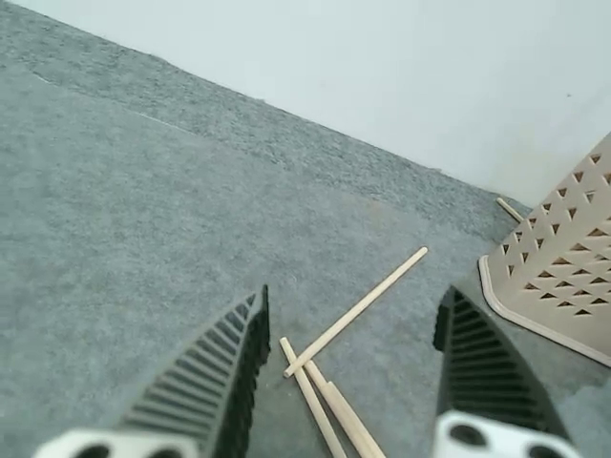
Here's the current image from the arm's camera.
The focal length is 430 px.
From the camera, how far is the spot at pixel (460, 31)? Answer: 0.394 m or so.
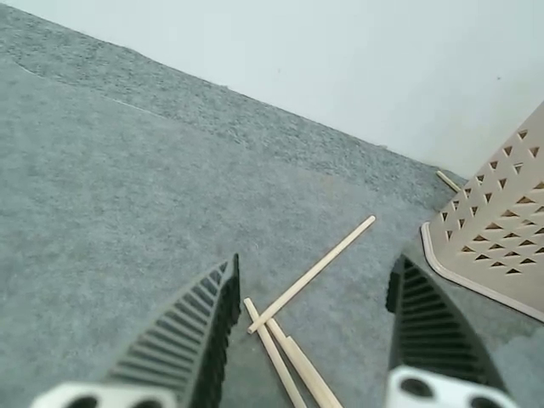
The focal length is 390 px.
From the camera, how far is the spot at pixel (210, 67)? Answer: 0.405 m or so.
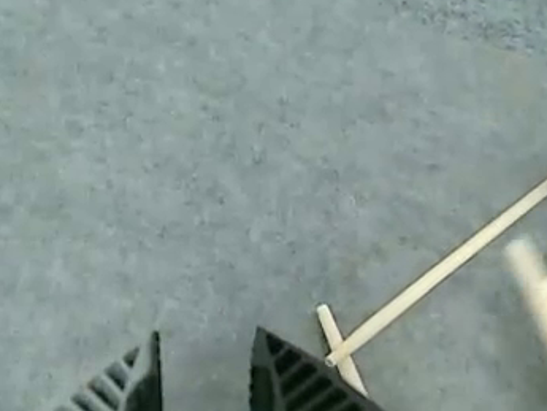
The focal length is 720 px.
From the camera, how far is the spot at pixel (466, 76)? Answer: 0.306 m or so.
